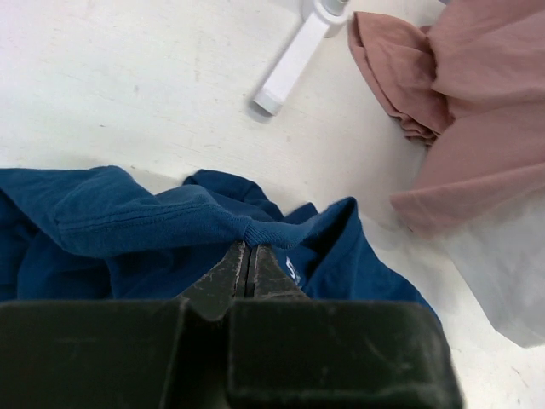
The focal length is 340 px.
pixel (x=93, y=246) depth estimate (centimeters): 16.4
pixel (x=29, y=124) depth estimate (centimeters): 28.4
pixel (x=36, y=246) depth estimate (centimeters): 22.7
